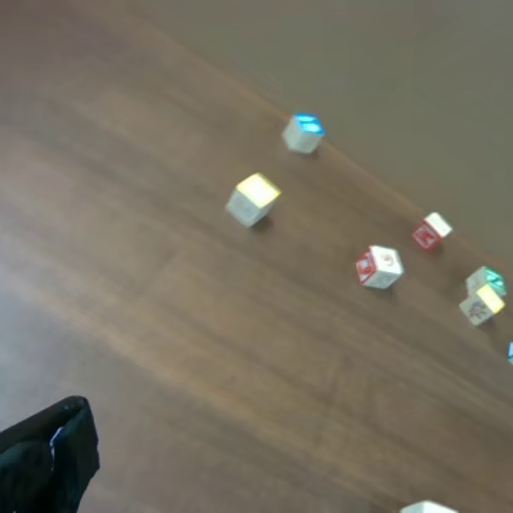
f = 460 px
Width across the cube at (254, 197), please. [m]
about 0.047 metres
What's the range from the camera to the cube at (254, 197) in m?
about 0.411 metres
